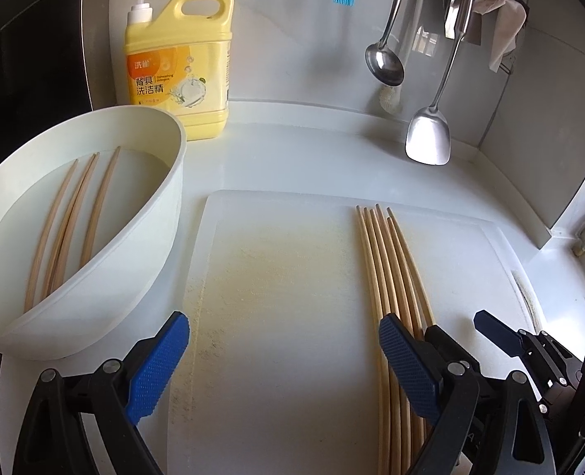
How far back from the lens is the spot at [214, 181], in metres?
0.262 m
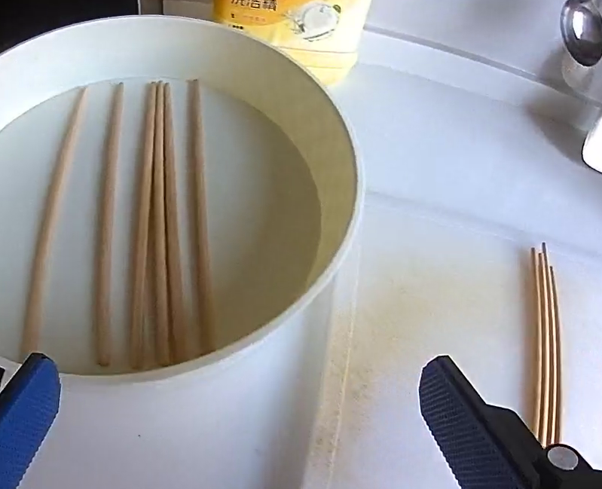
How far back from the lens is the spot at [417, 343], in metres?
0.286 m
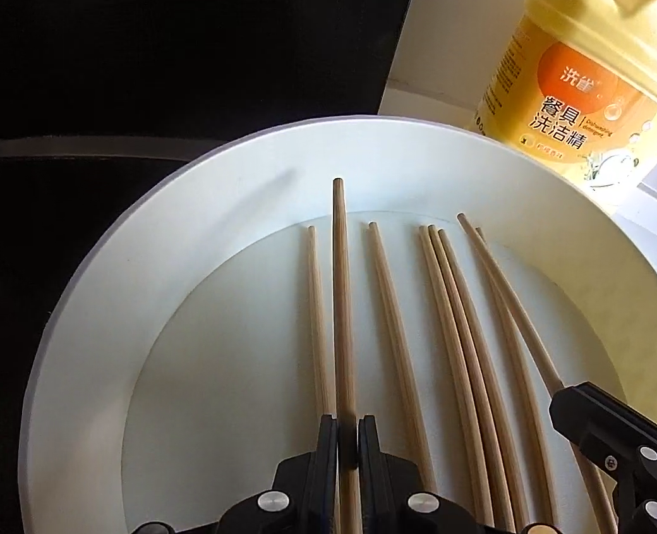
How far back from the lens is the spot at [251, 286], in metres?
0.174 m
